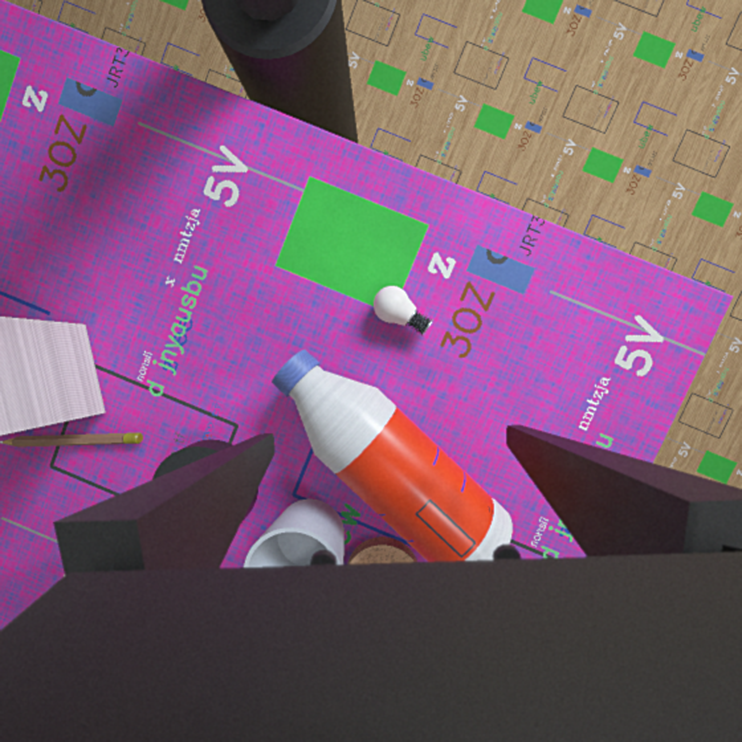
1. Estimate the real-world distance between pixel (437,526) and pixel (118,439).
23.2 cm.
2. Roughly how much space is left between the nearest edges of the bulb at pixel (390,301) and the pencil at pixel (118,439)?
19.5 cm.
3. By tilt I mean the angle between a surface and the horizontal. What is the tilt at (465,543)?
4 deg.
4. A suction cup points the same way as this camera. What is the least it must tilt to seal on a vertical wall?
86 deg.
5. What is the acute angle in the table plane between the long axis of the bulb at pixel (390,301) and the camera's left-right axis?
33 deg.
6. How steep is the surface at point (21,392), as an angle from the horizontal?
90 deg.
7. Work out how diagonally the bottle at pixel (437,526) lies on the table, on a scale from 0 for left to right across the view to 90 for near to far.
43 deg.
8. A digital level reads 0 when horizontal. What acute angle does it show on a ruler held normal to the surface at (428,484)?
65 deg.
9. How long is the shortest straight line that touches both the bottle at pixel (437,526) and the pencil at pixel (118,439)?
11.8 cm.
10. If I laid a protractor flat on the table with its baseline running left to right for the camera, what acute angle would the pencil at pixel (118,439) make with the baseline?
2 deg.
